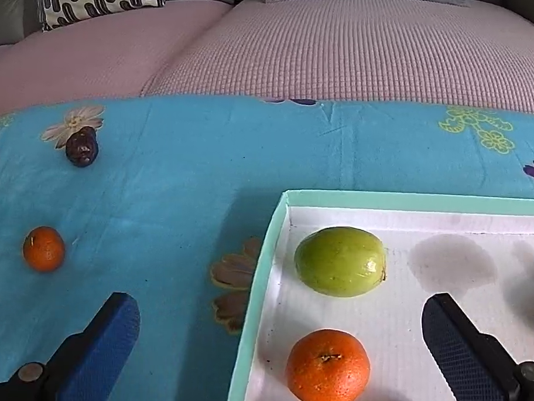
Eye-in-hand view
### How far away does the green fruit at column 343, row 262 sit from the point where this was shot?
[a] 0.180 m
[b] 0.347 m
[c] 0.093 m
[a]

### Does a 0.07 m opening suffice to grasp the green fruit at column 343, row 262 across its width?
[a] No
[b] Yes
[b]

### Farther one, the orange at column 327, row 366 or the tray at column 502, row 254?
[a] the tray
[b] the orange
[a]

